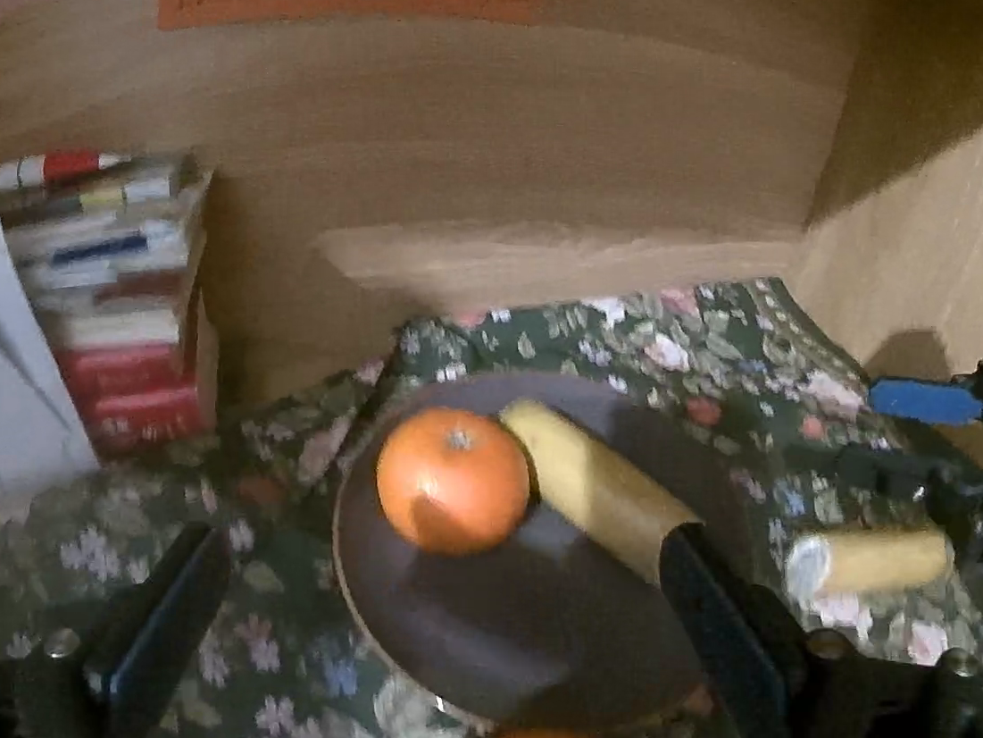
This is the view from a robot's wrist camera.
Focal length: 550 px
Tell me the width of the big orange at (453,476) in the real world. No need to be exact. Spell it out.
six centimetres

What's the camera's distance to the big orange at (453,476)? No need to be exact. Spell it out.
twenty-one centimetres

